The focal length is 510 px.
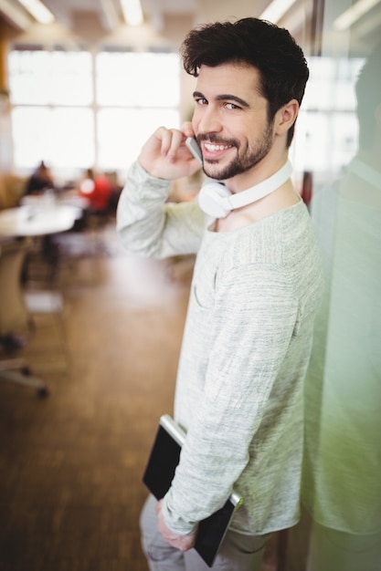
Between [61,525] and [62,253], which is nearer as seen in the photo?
[61,525]

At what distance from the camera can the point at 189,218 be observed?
1402 mm

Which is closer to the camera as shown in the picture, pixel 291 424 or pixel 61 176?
pixel 291 424

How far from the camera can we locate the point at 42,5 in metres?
7.10

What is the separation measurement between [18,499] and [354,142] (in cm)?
197

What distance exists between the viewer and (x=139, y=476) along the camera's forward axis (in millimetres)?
2367

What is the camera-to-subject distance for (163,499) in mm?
1049

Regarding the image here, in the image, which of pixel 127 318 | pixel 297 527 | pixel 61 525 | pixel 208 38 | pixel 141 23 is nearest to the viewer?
pixel 208 38

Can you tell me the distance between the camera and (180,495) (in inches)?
37.7

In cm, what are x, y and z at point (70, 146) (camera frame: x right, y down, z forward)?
(-248, -288, 1059)

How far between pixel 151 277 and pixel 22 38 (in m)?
6.69

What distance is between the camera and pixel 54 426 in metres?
2.74

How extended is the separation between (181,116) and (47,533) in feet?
30.0

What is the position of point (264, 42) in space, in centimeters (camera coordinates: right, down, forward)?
(13, -42, 88)

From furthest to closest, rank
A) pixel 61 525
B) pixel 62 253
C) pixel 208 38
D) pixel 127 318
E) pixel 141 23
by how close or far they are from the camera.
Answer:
pixel 141 23, pixel 62 253, pixel 127 318, pixel 61 525, pixel 208 38

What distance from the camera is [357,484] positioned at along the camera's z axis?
1.10 m

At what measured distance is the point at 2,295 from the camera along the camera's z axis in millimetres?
2648

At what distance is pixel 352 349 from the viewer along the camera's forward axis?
109cm

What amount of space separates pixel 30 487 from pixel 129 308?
105 inches

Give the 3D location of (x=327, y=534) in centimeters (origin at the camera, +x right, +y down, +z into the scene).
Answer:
(32, 59, 121)

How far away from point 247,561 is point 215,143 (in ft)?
2.99

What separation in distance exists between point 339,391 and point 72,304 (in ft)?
13.3
